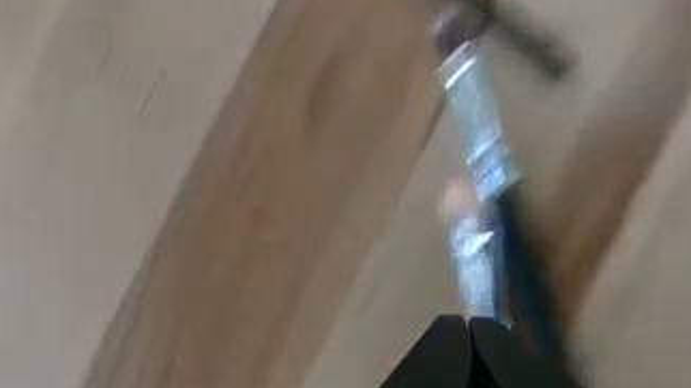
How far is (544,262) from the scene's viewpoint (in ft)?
0.442

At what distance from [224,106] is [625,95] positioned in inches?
3.23

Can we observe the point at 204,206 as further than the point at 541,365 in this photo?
Yes

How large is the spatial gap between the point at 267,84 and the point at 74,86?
4.2cm

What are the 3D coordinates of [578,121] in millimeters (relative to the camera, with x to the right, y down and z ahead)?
(47, -15, 137)

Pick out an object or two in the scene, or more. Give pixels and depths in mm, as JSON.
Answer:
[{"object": "pale ferrule", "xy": [483, 181], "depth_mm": 138}]

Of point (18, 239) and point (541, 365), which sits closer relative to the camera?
point (541, 365)

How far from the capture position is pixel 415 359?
0.087 meters

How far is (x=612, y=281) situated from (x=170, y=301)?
9.0 centimetres

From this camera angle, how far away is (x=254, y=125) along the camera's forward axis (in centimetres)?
14.8

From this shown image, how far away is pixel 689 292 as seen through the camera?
12.9cm

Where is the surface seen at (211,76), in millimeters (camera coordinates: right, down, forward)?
(-28, -24, 150)

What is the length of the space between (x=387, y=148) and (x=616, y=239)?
0.162ft

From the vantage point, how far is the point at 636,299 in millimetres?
131

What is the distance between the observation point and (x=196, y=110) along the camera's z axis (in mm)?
150

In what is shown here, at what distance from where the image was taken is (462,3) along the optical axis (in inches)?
5.63

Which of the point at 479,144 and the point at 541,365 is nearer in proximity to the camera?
the point at 541,365

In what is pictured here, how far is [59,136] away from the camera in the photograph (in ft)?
0.507
